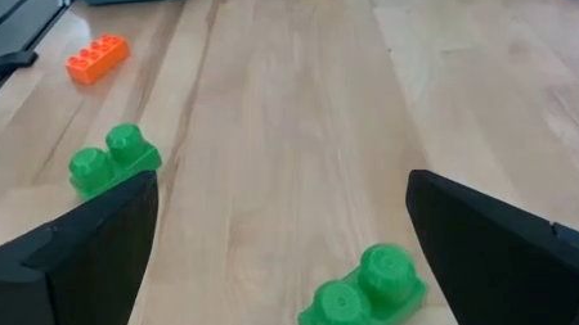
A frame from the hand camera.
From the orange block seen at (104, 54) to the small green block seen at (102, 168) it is 18.1 cm.
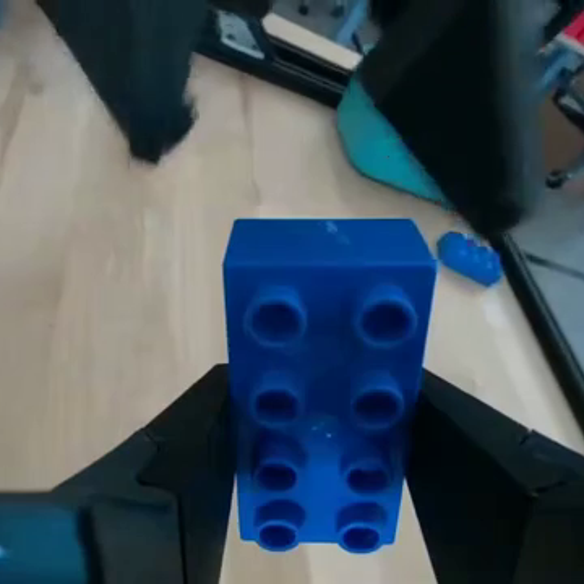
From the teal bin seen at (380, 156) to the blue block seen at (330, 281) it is 46.2 cm.
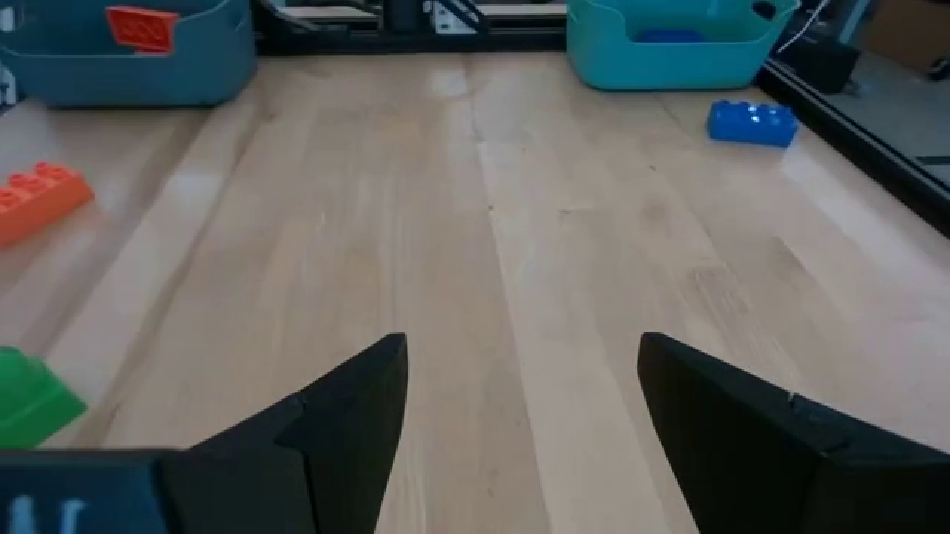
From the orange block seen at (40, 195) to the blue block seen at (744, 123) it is 50.2 cm.
